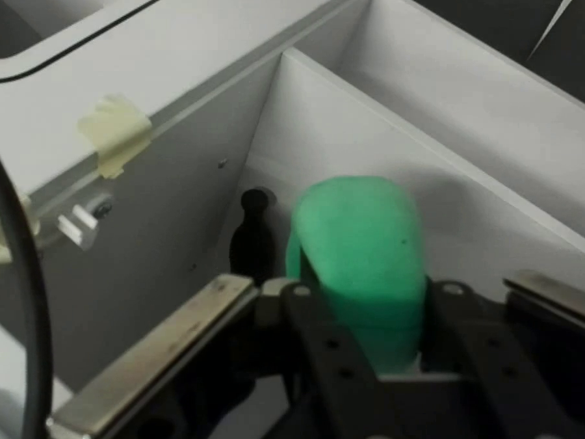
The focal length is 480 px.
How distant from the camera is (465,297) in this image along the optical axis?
0.422 feet

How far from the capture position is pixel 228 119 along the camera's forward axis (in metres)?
0.241

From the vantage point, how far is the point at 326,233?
146 millimetres

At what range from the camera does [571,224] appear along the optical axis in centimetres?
32.8

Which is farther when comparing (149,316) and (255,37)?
(149,316)

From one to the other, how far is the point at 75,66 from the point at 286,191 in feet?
0.486

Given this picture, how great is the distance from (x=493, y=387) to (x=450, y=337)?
23 millimetres

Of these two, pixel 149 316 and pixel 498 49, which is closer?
pixel 149 316

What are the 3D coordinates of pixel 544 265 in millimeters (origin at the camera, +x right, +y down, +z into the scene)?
(117, 21, 228)

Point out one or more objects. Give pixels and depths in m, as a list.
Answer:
- green ball (364, 241): 0.143 m
- low cabinet (335, 137): 0.256 m

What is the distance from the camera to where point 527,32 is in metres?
0.372

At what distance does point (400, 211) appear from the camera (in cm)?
15.2

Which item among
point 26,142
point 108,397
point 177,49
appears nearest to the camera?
point 108,397

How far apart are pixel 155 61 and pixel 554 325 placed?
0.565ft

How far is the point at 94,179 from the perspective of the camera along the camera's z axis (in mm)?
170

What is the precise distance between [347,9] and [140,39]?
0.475ft

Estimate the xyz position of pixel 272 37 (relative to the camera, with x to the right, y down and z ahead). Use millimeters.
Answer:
(-10, -89, 234)

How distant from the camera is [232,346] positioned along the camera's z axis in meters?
0.116
